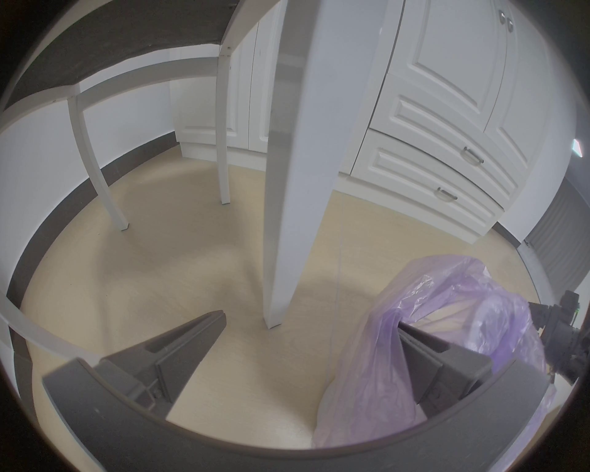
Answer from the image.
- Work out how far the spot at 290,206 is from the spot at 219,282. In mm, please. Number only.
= 290
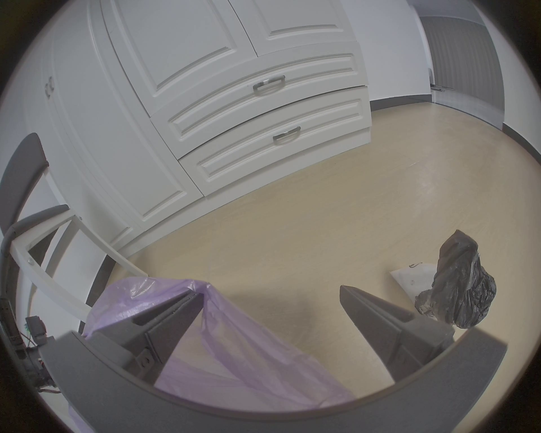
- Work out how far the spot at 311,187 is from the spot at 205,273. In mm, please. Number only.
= 437
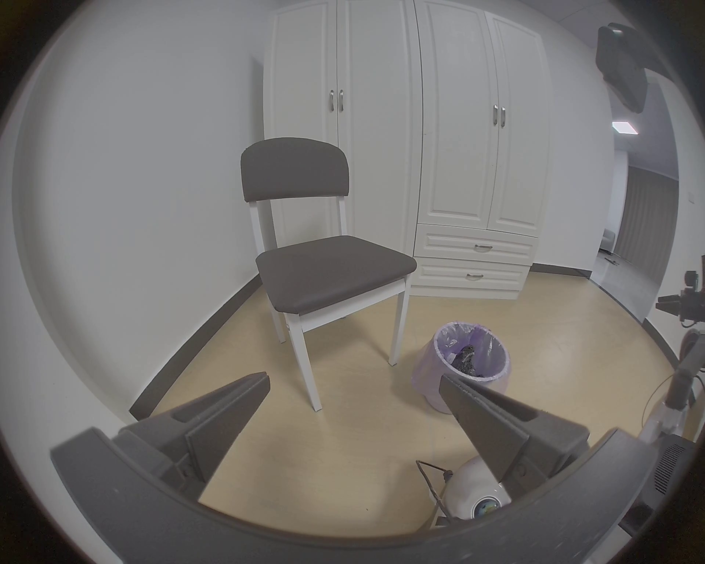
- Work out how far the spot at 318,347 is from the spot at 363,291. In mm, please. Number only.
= 495
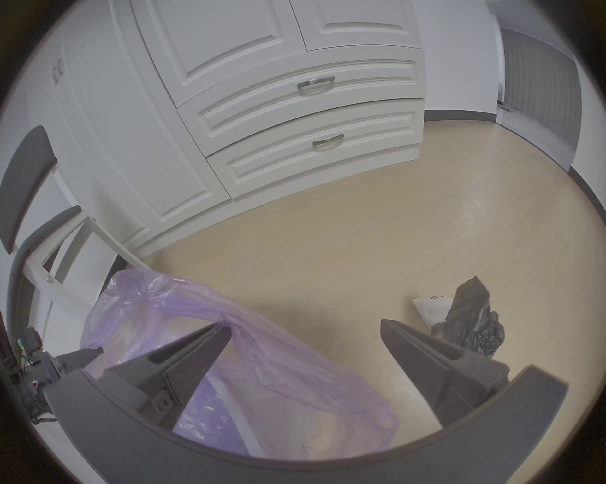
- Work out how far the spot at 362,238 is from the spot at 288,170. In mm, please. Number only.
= 346
